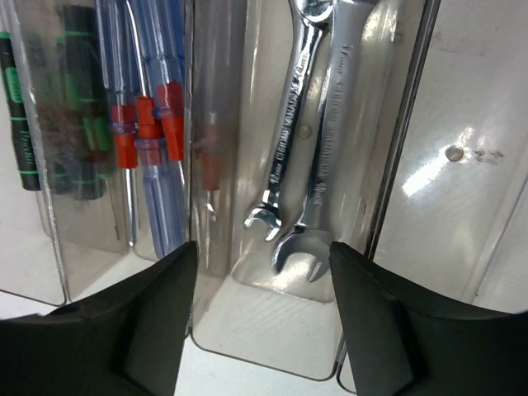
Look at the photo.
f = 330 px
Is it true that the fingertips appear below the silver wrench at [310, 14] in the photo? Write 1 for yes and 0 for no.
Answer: 1.
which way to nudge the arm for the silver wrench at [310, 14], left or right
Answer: Right.
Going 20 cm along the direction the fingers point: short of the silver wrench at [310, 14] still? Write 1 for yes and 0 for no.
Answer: 0
